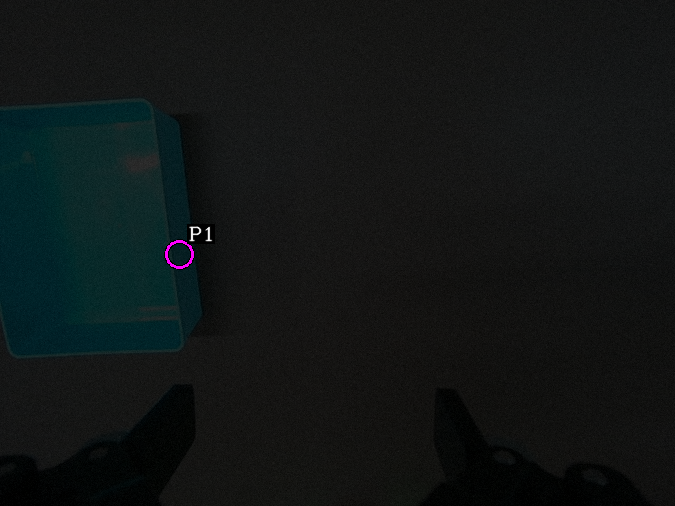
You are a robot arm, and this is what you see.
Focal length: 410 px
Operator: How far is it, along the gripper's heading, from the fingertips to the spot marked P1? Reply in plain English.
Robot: 0.394 metres.
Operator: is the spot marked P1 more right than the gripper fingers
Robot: No
